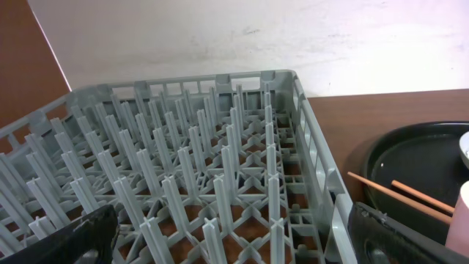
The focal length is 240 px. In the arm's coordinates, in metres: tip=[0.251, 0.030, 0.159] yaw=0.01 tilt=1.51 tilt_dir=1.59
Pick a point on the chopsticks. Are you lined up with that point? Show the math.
Chopsticks: at (398, 196)
Where the gripper would land, going straight down: below the picture
Gap right in the picture ≈ 0.178 m
Gap up in the picture ≈ 0.138 m
Picture right, in the arm's axes = (cos(yaw), sin(yaw)) = (cos(0.01), sin(0.01)) = (1.000, 0.010)
Picture up, in the arm's axes = (-sin(yaw), cos(yaw)) = (-0.010, 1.000)
Move = gap right · picture right + gap up · picture up = 0.178 · (1.000, 0.010) + 0.138 · (-0.010, 1.000) = (0.177, 0.140) m
Goal = tip + move = (0.251, 0.030) + (0.177, 0.140) = (0.428, 0.170) m
Length of the move = √(0.177² + 0.140²) = 0.226 m
Lined up (within 0.02 m)? 0.226 ≥ 0.02, so no
